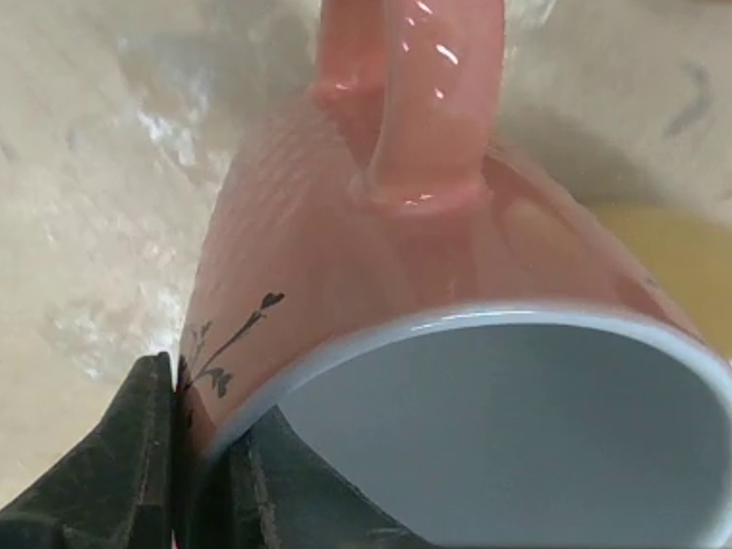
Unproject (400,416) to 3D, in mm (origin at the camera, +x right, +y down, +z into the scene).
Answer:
(6, 26, 156)

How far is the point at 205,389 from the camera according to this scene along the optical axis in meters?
0.105

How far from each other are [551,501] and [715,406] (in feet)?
0.128

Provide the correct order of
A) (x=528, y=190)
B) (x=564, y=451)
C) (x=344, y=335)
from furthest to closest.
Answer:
(x=564, y=451), (x=528, y=190), (x=344, y=335)

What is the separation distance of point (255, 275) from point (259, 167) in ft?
0.097

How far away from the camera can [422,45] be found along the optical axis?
0.097 m

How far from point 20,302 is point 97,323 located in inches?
0.95

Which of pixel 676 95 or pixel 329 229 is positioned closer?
pixel 329 229

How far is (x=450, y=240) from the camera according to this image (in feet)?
0.342

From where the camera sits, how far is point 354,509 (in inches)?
3.32

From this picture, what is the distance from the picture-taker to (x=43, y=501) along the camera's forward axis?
0.266 feet

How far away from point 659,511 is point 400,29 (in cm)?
8.5

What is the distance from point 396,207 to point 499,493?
2.60 inches

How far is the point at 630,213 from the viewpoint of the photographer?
0.238 m

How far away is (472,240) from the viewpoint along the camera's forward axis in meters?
0.104

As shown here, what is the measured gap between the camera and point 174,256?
0.242 meters

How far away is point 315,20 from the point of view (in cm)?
22.3

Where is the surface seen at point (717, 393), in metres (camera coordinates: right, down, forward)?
(0.043, 0.015, 0.115)

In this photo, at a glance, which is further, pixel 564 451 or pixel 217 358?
pixel 564 451

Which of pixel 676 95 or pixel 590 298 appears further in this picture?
pixel 676 95

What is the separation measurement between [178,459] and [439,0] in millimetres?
63

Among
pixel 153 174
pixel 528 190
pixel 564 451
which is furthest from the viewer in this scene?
pixel 153 174

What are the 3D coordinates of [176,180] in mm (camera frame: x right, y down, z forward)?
(-54, -27, 233)
